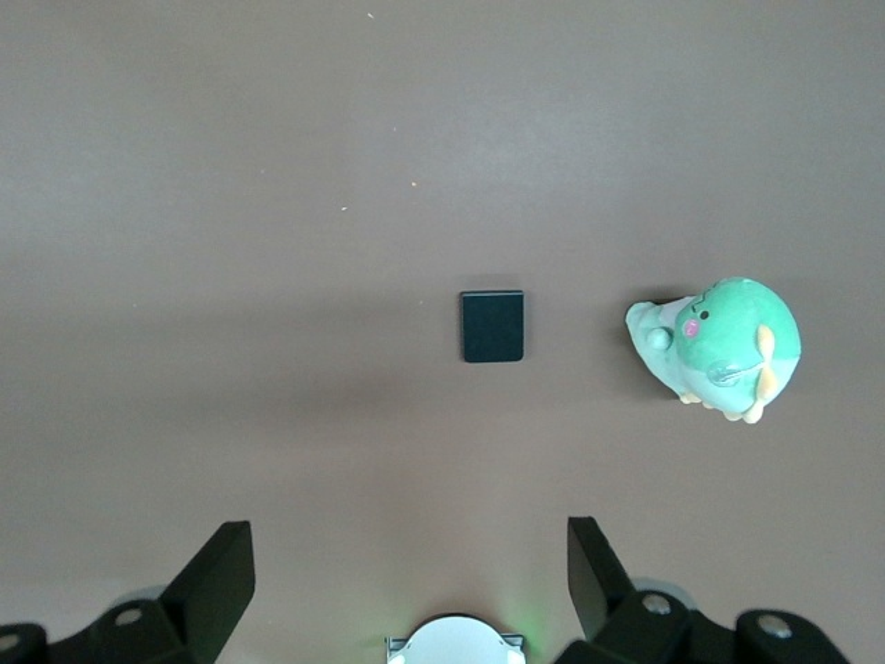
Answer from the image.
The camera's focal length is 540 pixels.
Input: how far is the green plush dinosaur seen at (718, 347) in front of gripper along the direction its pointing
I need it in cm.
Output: Around 30.5 cm forward.
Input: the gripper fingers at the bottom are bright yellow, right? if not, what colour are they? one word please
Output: black
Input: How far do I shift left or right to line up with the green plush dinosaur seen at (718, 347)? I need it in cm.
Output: Estimate: 25.3 cm to the right.
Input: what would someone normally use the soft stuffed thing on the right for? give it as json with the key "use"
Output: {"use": "cuddling or playing with as a toy"}
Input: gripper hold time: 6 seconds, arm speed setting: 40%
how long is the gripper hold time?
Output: the gripper hold time is 6 seconds.
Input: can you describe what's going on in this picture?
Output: a gripper with two dark fingers is over a plain greyish surface with a few tiny specks on it. a small dark square object sits near the middle, and a mint green plush toy with pink cheeks lies on its side to the right.
